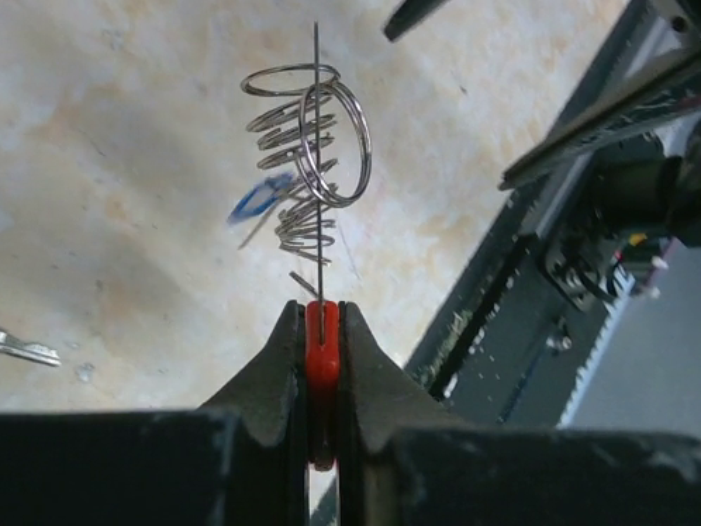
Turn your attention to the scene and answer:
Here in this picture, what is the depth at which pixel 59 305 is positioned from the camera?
0.263 m

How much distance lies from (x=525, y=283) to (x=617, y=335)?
5.22 inches

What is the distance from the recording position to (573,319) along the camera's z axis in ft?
1.524

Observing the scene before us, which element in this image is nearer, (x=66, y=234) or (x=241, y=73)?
(x=66, y=234)

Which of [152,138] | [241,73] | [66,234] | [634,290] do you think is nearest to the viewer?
[66,234]

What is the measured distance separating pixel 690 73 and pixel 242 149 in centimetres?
22.5

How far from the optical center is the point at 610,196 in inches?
18.11

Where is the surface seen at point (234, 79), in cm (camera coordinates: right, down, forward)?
(-6.7, -10.6, 31.1)

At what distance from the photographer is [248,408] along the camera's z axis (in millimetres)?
80

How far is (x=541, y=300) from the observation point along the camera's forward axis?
447 millimetres

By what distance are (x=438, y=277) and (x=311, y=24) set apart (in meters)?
0.191

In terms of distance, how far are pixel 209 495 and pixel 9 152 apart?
0.901 ft

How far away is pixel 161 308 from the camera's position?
0.290 meters

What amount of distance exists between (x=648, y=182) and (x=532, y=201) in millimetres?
87

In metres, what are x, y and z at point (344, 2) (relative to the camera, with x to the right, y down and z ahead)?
(-0.004, -0.170, 0.351)

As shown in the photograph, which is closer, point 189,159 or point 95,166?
point 95,166

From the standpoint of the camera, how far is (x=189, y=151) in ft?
0.975

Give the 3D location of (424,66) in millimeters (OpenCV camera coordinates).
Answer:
(52, -139, 387)

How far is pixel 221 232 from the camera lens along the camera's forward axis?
0.308 metres

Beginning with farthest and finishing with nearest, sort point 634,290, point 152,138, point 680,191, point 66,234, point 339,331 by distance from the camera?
point 634,290
point 680,191
point 152,138
point 66,234
point 339,331

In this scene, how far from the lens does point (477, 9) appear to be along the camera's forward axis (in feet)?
1.363

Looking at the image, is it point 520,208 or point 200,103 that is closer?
point 200,103

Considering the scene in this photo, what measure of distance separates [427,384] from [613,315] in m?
0.201
